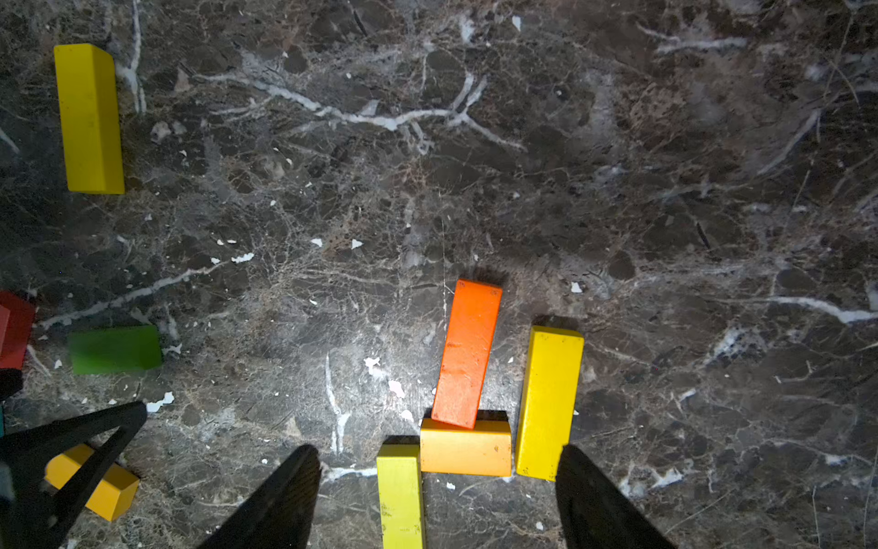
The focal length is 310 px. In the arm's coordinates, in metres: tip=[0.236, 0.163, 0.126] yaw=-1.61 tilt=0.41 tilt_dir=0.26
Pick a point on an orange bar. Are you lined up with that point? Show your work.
Orange bar: pixel (468, 354)
Going straight down, the gripper lands at: (456, 352)
Gap right in the image ≈ 0.008 m
Gap up in the image ≈ -0.001 m
Image right, in the arm's axes = (cos(yaw), sin(yaw)) = (cos(-1.61), sin(-1.61)) = (-0.039, -0.999)
Image up, in the arm's axes = (-sin(yaw), cos(yaw)) = (0.999, -0.039)
Move = gap right × image right + gap up × image up = 0.008 × (-0.039, -0.999) + (-0.001) × (0.999, -0.039) = (-0.001, -0.008) m
Goal = tip + move = (0.236, 0.163) + (-0.001, -0.008) = (0.235, 0.155) m
Distance to move = √((-0.001)² + (-0.008)²) = 0.008 m
Lined up (within 0.02 m)? 0.008 < 0.02, so yes
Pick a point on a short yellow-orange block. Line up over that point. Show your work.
Short yellow-orange block: pixel (466, 451)
Going straight down, the gripper lands at: (456, 352)
Gap right in the image ≈ 0.007 m
Gap up in the image ≈ -0.062 m
Image right, in the arm's axes = (cos(yaw), sin(yaw)) = (cos(-1.61), sin(-1.61)) = (-0.039, -0.999)
Image up, in the arm's axes = (-sin(yaw), cos(yaw)) = (0.999, -0.039)
Move = gap right × image right + gap up × image up = 0.007 × (-0.039, -0.999) + (-0.062) × (0.999, -0.039) = (-0.062, -0.005) m
Goal = tip + move = (0.236, 0.163) + (-0.062, -0.005) = (0.174, 0.158) m
Distance to move = √((-0.062)² + (-0.005)²) = 0.062 m
Lined up already (within 0.02 m)? 0.062 ≥ 0.02, so no
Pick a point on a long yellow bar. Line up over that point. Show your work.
Long yellow bar: pixel (401, 499)
Going straight down, the gripper lands at: (456, 352)
Gap right in the image ≈ -0.036 m
Gap up in the image ≈ -0.098 m
Image right, in the arm's axes = (cos(yaw), sin(yaw)) = (cos(-1.61), sin(-1.61)) = (-0.039, -0.999)
Image up, in the arm's axes = (-sin(yaw), cos(yaw)) = (0.999, -0.039)
Move = gap right × image right + gap up × image up = -0.036 × (-0.039, -0.999) + (-0.098) × (0.999, -0.039) = (-0.096, 0.040) m
Goal = tip + move = (0.236, 0.163) + (-0.096, 0.040) = (0.140, 0.203) m
Distance to move = √((-0.096)² + 0.040²) = 0.104 m
Lined up already (within 0.02 m)? 0.104 ≥ 0.02, so no
